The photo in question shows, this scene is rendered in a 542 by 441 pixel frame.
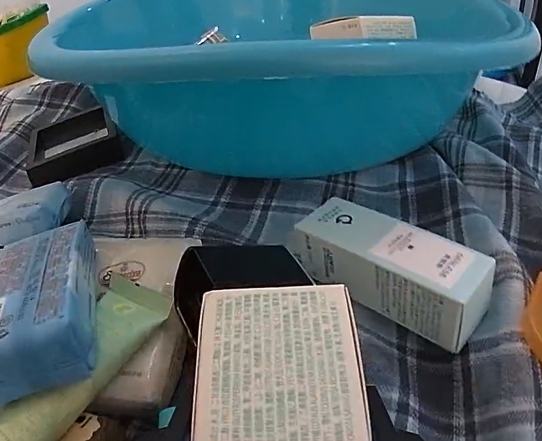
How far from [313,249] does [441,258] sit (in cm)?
5.3

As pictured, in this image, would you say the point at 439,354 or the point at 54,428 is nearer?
the point at 54,428

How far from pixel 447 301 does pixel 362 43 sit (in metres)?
0.095

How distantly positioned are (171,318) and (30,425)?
2.52 inches

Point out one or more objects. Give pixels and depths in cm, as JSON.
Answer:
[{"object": "white printed box", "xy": [281, 372], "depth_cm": 9.6}, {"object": "blue basin", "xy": [278, 107], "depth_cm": 17.9}]

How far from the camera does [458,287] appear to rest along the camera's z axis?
0.418 feet

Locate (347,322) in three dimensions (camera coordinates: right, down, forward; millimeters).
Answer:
(20, 27, 106)

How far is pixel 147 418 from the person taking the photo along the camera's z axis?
130 millimetres

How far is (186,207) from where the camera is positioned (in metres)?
0.220

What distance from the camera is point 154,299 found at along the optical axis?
0.485 feet

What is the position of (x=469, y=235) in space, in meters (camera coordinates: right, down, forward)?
(0.090, 0.004, 0.176)

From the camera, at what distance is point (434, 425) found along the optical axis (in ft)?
0.410

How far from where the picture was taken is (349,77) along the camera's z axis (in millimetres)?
167

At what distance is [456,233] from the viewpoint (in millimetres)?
183

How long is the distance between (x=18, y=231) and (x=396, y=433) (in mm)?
199

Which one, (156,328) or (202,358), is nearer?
(202,358)

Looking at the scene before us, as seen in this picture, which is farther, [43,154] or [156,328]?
[43,154]

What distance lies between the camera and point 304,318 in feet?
0.354
